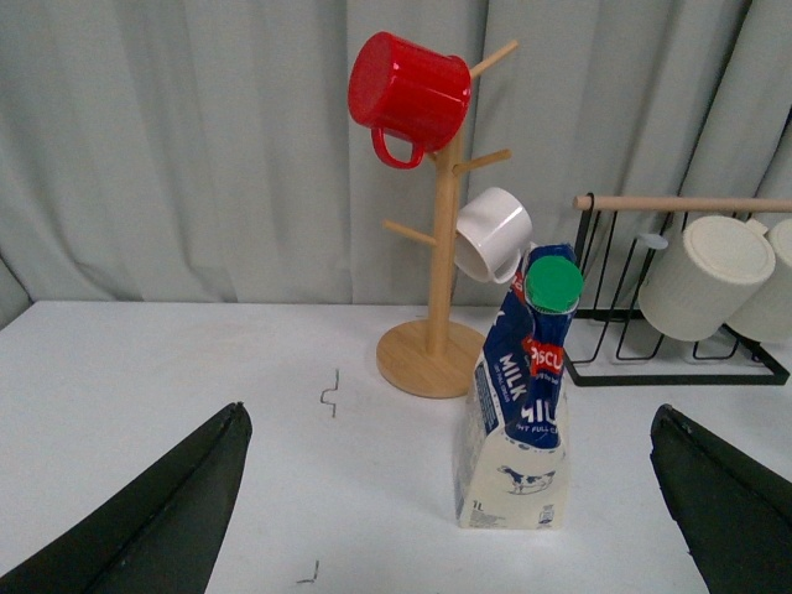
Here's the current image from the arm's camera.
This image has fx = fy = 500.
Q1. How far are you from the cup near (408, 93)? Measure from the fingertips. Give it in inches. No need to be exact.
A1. Around 12 inches to the cup near (408, 93).

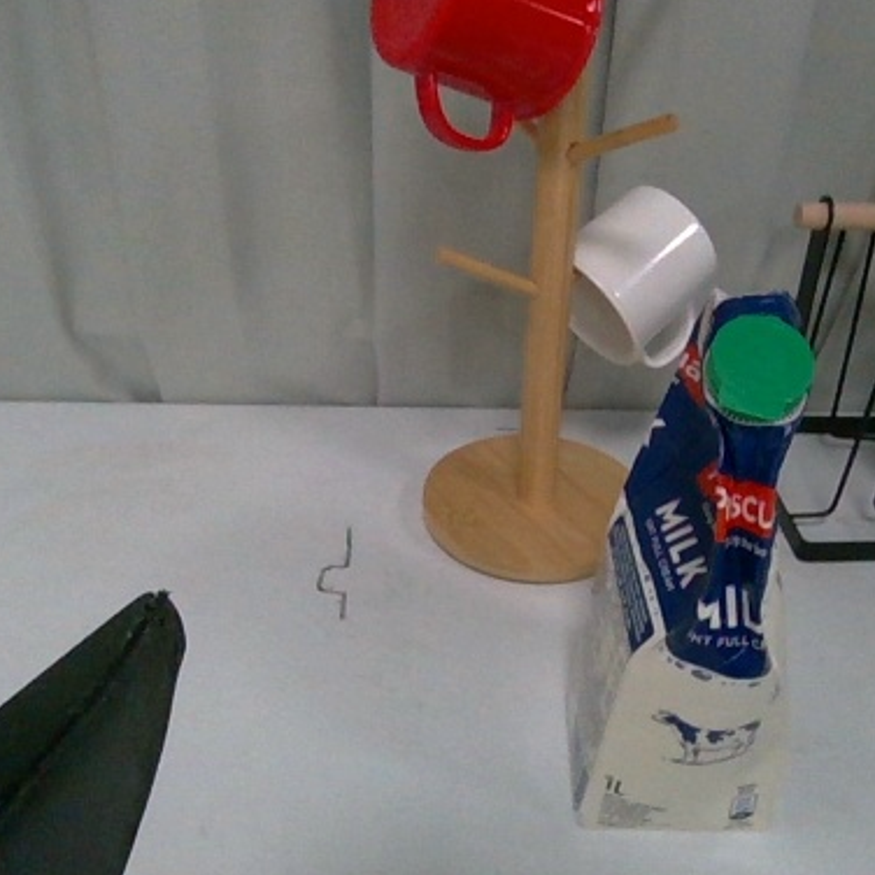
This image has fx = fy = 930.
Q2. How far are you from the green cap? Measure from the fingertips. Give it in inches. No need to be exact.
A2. Around 7 inches to the green cap.

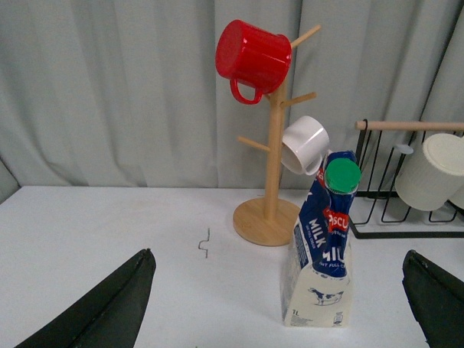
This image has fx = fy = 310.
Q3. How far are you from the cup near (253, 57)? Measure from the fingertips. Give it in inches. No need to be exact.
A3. Around 12 inches to the cup near (253, 57).

